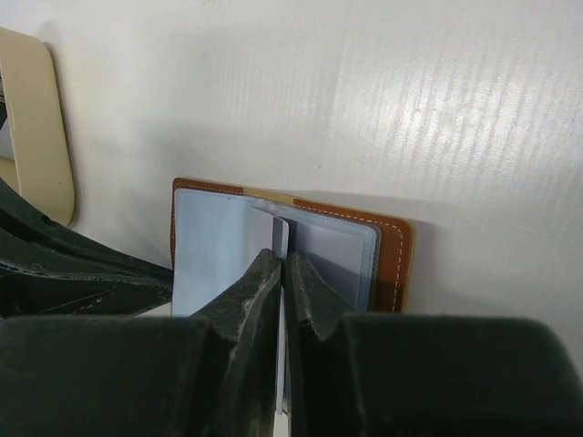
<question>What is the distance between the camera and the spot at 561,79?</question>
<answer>Close to 110 mm.</answer>
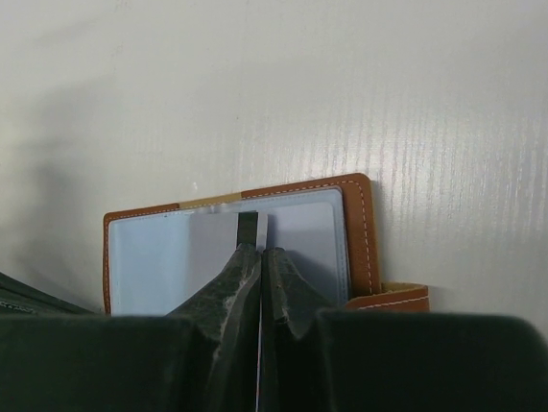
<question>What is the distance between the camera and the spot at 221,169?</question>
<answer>Close to 187 mm.</answer>
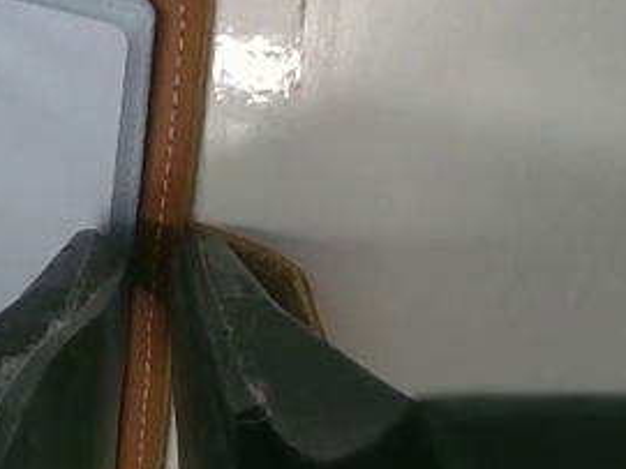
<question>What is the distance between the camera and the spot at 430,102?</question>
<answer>Close to 127 mm.</answer>
